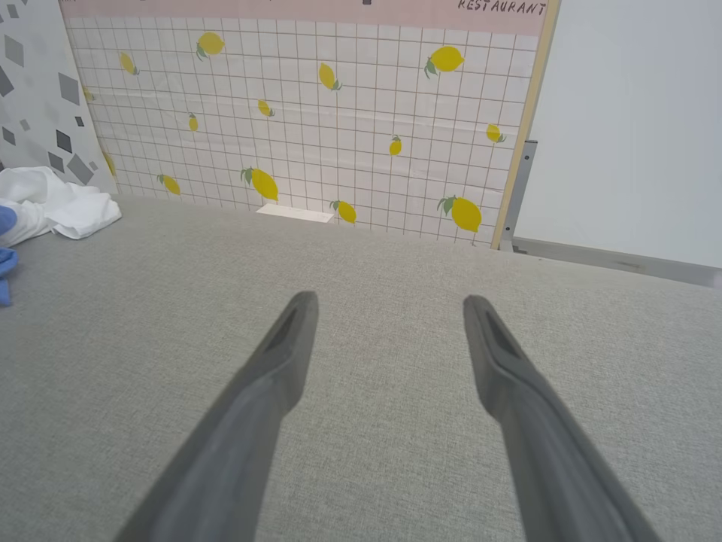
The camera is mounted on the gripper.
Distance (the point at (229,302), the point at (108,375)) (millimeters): 112
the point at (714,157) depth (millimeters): 888
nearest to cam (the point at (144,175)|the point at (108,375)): point at (108,375)
